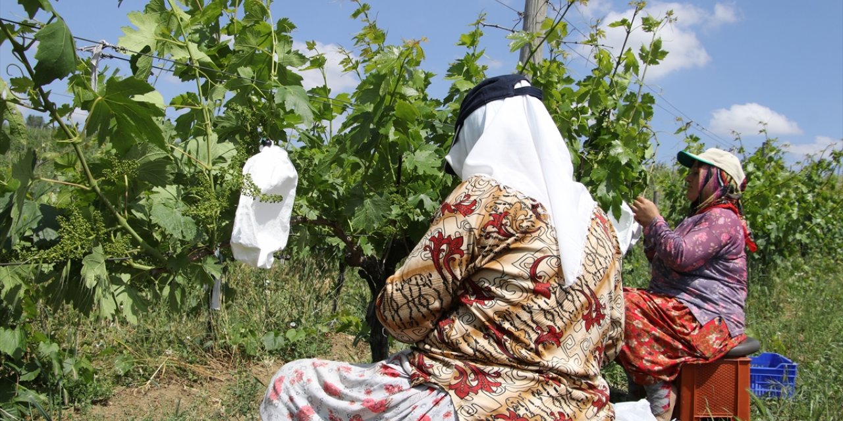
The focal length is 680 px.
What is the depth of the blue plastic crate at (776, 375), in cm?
373.2
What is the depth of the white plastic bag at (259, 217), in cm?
219.1
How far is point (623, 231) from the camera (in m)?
3.570
